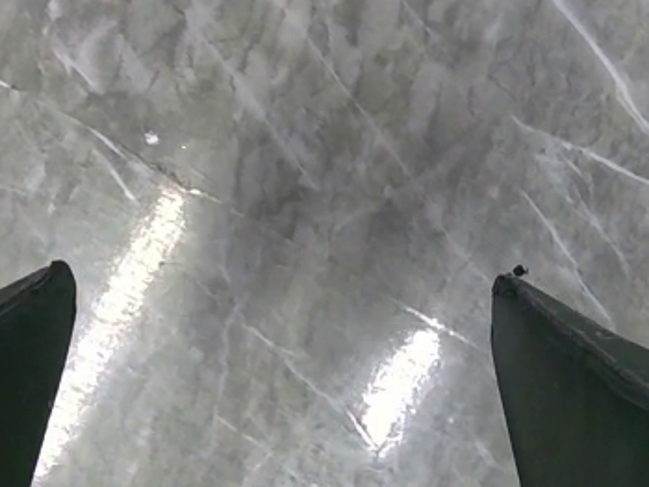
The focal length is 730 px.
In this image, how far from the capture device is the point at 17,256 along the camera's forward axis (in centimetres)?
25.3

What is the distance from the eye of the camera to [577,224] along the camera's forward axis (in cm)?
25.9

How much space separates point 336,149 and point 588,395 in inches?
6.54

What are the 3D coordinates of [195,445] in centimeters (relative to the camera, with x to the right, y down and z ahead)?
(-4.6, 7.2, 26.1)

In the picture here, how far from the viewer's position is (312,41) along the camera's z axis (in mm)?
250

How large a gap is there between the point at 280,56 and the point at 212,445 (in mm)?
140

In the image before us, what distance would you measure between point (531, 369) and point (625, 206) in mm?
156

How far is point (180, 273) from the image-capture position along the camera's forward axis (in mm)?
255

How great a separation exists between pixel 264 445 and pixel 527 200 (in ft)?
0.419

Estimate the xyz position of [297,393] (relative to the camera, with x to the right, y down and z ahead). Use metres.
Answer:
(-0.010, 0.053, 0.261)

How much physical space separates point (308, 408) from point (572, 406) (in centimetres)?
16.5

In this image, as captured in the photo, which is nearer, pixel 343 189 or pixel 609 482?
pixel 609 482

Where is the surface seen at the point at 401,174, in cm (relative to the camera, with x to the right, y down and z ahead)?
(2.7, -2.4, 25.5)

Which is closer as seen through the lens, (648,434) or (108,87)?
(648,434)

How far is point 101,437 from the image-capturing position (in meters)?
0.260

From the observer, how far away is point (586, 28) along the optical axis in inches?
9.96

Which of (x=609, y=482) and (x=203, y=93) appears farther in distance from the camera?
(x=203, y=93)

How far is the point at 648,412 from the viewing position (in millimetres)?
83

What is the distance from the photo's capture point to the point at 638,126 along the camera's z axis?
25.7 centimetres

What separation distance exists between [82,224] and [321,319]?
9.0 cm

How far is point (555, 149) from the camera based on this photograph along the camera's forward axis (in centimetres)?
25.6
